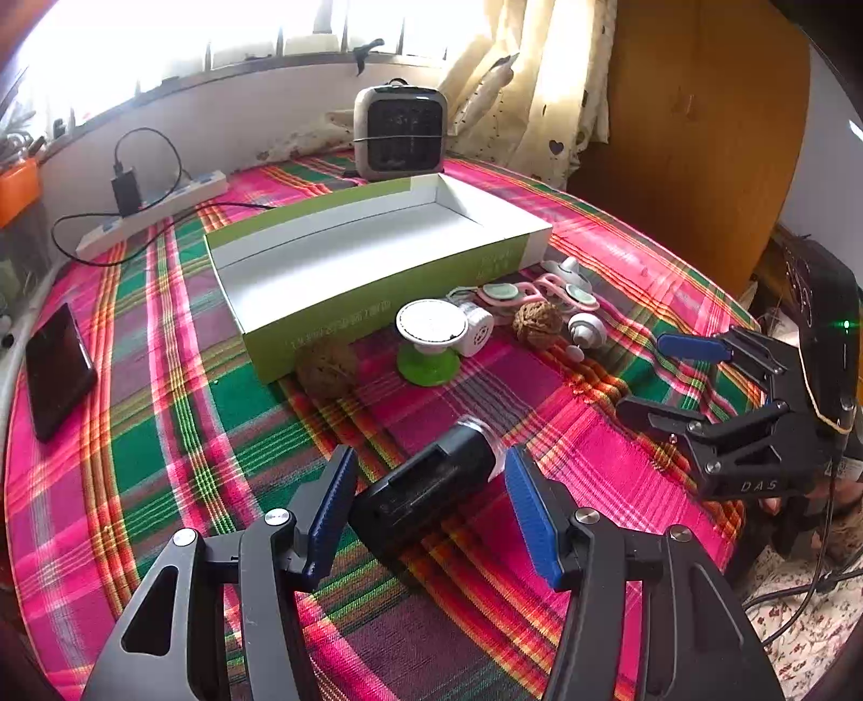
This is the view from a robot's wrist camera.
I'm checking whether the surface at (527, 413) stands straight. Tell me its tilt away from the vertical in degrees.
90 degrees

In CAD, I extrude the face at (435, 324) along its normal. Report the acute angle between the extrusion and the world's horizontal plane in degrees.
90 degrees

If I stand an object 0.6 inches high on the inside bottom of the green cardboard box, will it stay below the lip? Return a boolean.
true

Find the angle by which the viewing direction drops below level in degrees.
45 degrees

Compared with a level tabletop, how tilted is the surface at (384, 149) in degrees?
84 degrees

